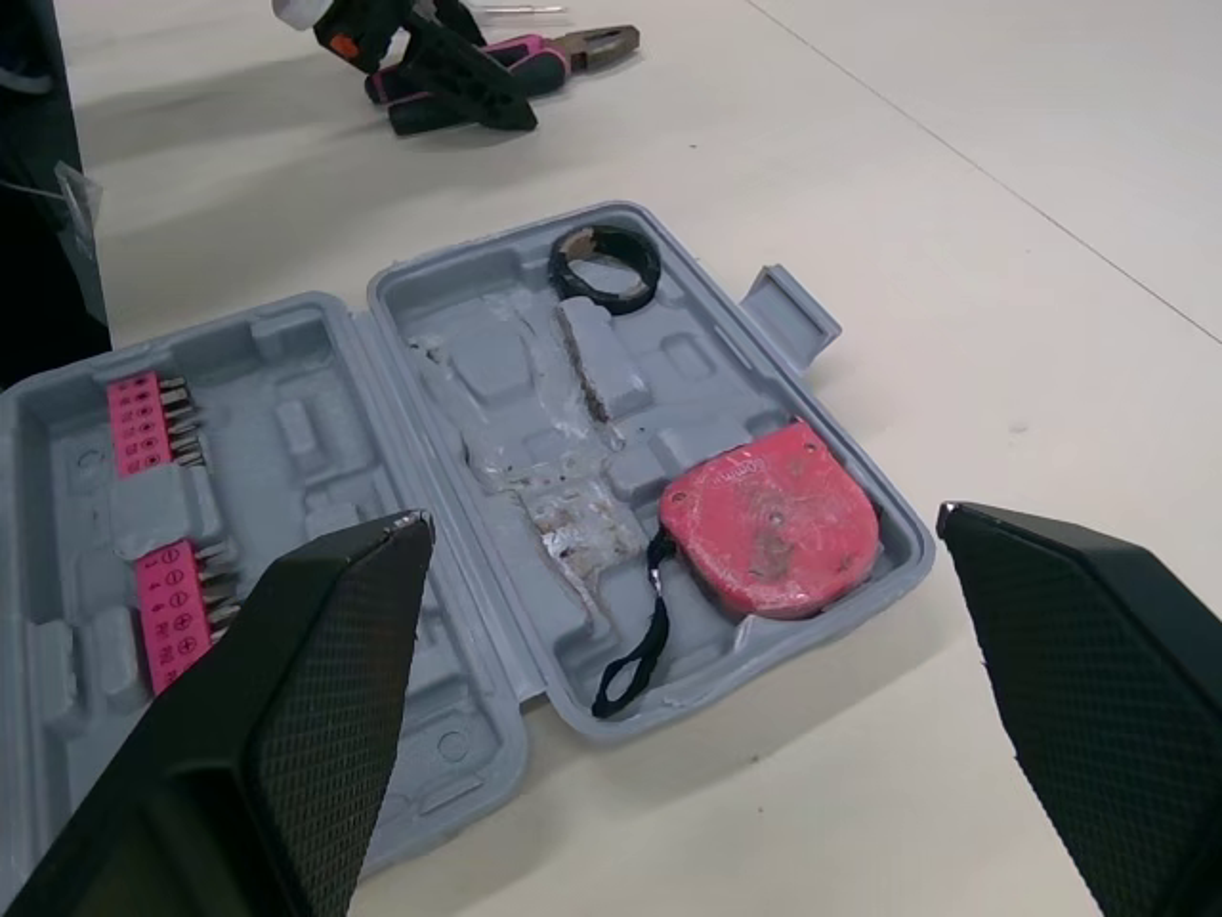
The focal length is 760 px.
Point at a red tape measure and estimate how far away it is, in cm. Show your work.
Pixel: (772, 524)
Opposite edges: (725, 452), (828, 606)
Span in pixels = √((828 - 725)² + (606 - 452)²) = 185 px
Actual span ≈ 5.8 cm
Distance = focal length · actual span / span in pixels = 760 · 5.8 / 185 = 23.8 cm
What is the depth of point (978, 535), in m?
0.091
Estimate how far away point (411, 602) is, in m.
0.094
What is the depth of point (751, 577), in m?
0.213
